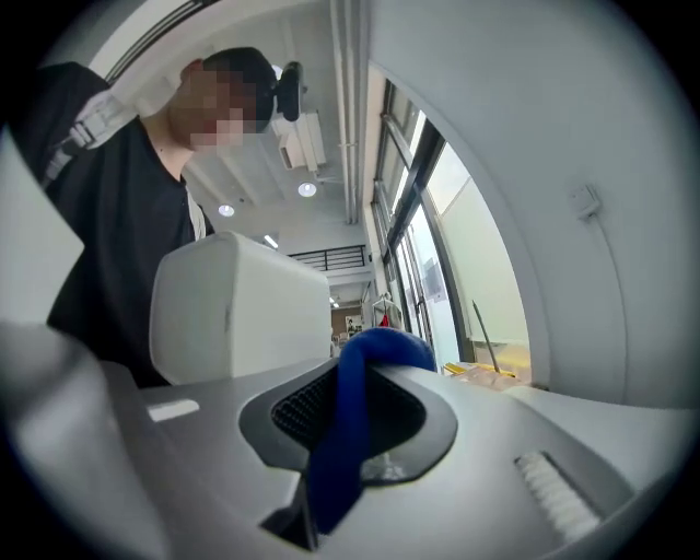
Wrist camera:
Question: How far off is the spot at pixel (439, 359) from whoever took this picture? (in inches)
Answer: Depth: 70.3 inches.

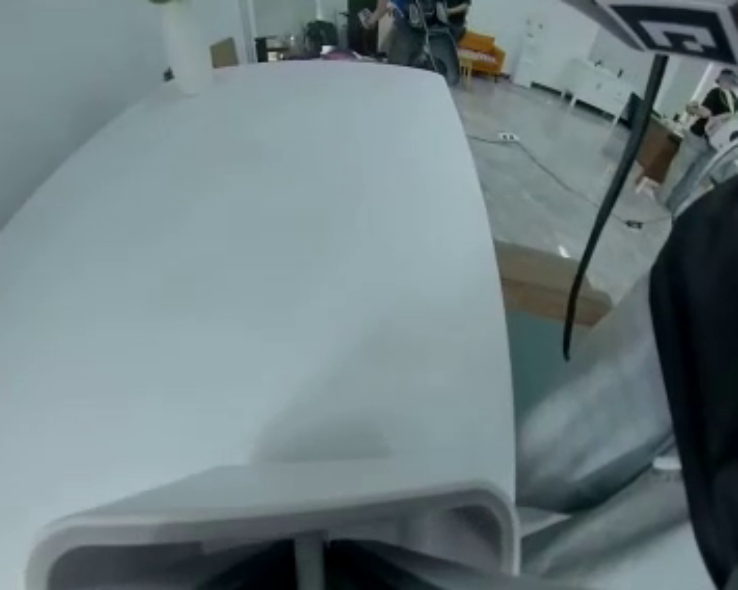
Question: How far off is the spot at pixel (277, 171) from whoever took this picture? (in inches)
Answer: Depth: 12.0 inches.

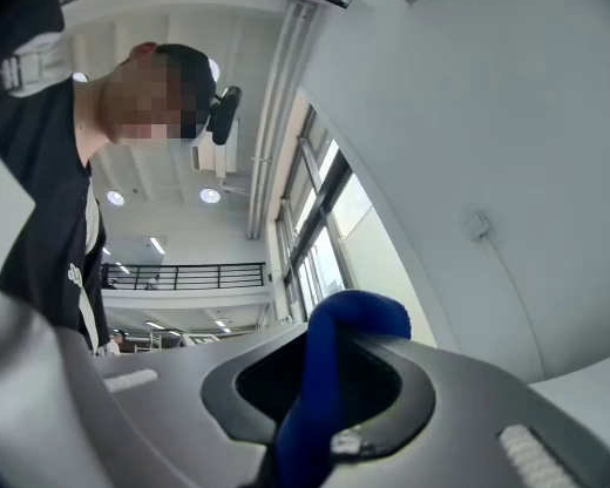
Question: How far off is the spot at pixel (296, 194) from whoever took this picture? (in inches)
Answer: Depth: 145.3 inches.

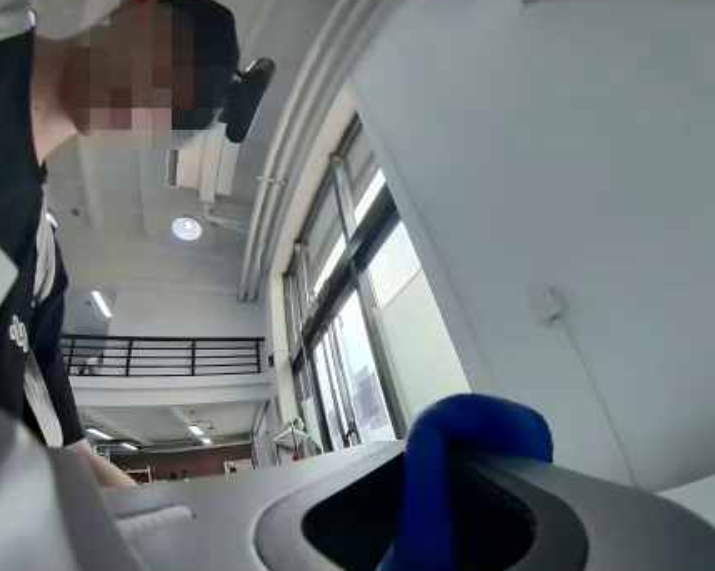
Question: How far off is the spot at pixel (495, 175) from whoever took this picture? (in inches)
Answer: Depth: 29.0 inches.

